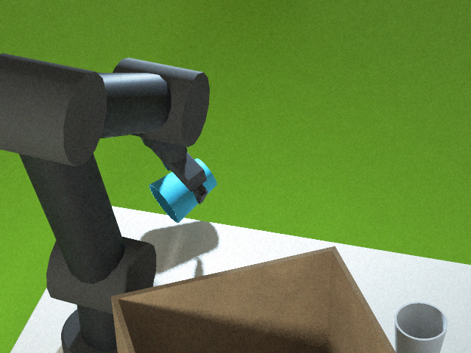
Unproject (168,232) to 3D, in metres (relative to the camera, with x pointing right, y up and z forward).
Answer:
(-0.109, -0.092, 1.791)

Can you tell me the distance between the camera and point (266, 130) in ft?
10.070

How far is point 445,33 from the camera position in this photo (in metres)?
3.462

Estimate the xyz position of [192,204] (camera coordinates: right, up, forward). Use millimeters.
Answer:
(-69, -44, 1745)

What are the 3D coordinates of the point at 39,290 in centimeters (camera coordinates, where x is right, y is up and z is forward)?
(-46.3, -26.9, 258.4)

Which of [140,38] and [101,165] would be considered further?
[140,38]

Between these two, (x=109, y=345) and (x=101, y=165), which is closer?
(x=109, y=345)

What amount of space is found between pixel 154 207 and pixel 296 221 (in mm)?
366

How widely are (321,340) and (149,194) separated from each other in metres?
1.380

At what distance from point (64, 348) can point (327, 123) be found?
5.471 ft

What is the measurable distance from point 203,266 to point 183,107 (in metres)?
0.339

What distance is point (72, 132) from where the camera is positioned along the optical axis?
118.2cm

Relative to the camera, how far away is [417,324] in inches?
59.91

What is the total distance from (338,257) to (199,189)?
329 mm

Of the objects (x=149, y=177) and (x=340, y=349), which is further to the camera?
(x=149, y=177)

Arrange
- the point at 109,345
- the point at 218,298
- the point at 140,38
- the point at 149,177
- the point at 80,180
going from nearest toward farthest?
the point at 80,180
the point at 218,298
the point at 109,345
the point at 149,177
the point at 140,38

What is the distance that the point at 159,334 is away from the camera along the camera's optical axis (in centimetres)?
142.5

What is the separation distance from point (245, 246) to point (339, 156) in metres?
1.251

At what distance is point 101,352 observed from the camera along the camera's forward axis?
154.2cm

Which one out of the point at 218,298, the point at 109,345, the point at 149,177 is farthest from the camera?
the point at 149,177

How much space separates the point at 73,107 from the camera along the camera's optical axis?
1.172 metres

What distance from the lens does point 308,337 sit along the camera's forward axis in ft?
4.987

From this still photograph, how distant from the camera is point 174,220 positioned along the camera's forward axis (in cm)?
177.2
